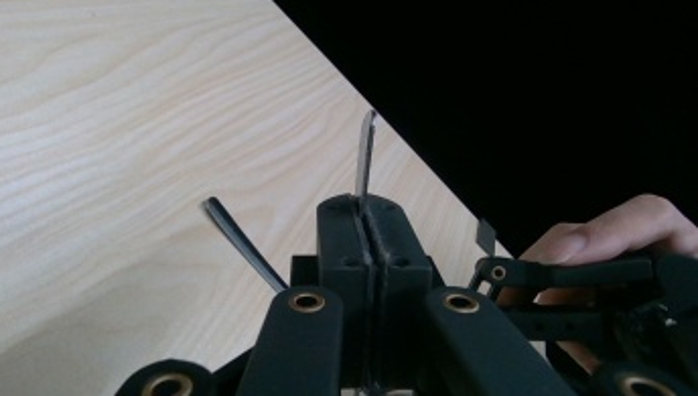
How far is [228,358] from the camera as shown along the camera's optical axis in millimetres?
179

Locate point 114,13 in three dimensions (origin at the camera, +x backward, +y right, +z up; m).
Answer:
(-0.255, -0.141, 0.111)

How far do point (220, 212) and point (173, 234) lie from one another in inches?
1.18

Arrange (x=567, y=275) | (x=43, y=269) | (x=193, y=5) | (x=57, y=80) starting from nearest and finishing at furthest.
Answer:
(x=43, y=269), (x=567, y=275), (x=57, y=80), (x=193, y=5)

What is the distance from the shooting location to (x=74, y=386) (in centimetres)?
13.6

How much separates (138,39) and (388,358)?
0.253 m

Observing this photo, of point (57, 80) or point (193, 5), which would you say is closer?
point (57, 80)

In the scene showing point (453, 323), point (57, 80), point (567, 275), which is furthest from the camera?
point (57, 80)

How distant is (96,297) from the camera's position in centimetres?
15.6

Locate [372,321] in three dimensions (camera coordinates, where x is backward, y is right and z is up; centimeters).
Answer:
(-8.3, 0.4, -2.3)

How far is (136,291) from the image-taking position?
16.8cm

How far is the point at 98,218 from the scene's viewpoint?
0.175 meters

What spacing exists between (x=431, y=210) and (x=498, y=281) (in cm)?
21.4

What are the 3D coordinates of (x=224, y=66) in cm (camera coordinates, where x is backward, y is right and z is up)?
(-30.0, -8.7, 9.1)

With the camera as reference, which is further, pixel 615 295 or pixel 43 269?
pixel 615 295

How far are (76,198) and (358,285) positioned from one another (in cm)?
14.7

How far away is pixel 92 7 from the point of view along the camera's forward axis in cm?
24.4

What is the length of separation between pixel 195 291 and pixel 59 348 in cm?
5.7

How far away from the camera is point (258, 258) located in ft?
0.722

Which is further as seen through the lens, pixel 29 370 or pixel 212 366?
pixel 212 366

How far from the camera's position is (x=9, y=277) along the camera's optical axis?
0.460ft

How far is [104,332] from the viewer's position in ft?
0.497

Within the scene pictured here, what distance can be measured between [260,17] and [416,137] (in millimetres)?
216
